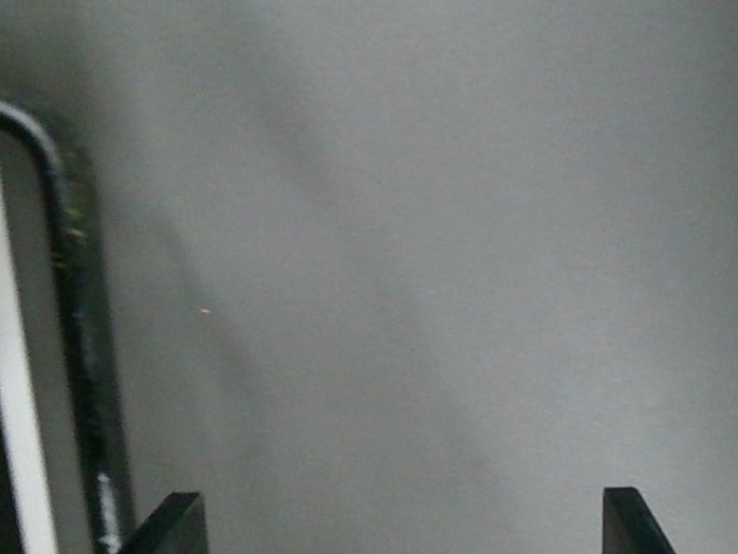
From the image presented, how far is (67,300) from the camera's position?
6.25 inches

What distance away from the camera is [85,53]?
285mm

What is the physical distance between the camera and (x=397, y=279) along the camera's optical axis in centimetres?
30.9

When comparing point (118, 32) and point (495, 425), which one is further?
point (495, 425)

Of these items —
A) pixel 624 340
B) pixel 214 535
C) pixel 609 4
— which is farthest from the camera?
pixel 214 535

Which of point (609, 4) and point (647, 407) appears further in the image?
point (647, 407)

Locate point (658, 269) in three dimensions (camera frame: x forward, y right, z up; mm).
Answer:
(309, 137, 4)

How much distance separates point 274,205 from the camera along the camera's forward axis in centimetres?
30.0

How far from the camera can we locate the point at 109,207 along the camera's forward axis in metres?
0.300

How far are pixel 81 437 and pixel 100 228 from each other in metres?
0.154

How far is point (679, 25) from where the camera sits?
0.283m

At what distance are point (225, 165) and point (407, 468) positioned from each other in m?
0.165

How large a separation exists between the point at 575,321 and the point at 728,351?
0.082 meters

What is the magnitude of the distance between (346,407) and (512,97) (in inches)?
6.33

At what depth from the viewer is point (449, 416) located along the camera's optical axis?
326mm

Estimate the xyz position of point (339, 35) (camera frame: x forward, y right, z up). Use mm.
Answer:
(284, -12, 100)

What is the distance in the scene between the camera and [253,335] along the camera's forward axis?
31.4 cm
